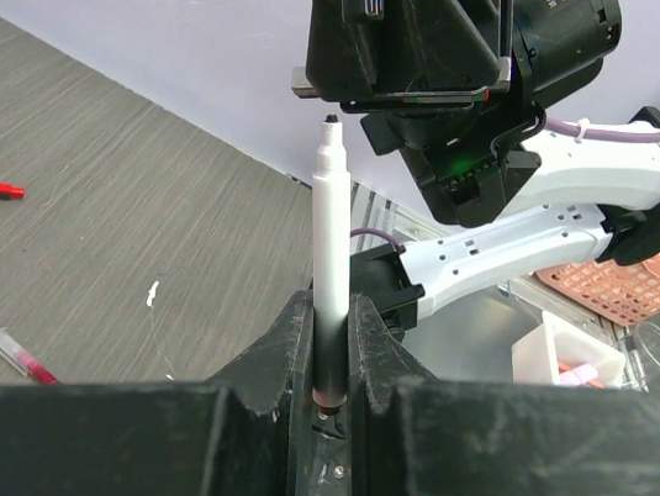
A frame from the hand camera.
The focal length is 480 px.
What depth would a depth sensor at the camera report for the surface at [647, 77]?

59.8 cm.

Report the depth value at the surface at [462, 336].

66.0 cm.

Which object has the greater depth, the white pen located at [331, 235] or the red cap located at [4, 191]?

The red cap.

Work out how far the surface at [201, 144] is from the camera's viewpoint.

66.3 cm.

